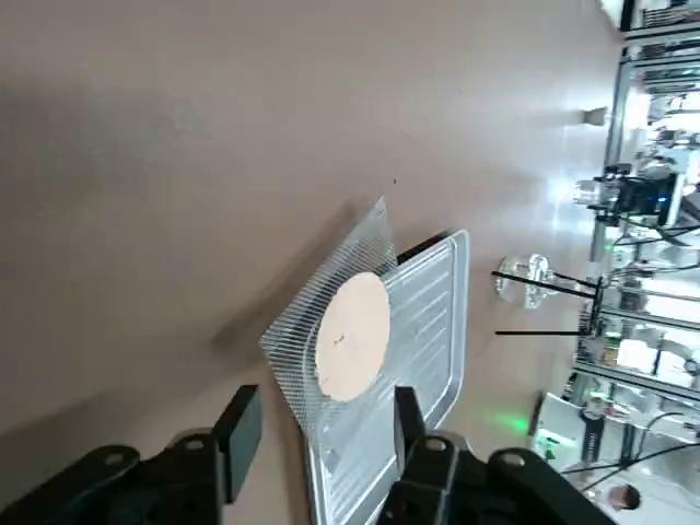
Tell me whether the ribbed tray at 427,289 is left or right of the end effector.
right
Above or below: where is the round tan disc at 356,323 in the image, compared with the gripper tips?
above
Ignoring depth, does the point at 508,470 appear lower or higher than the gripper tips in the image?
lower
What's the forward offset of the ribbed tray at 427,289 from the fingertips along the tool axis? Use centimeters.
23.3
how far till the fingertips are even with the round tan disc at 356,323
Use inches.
4.7
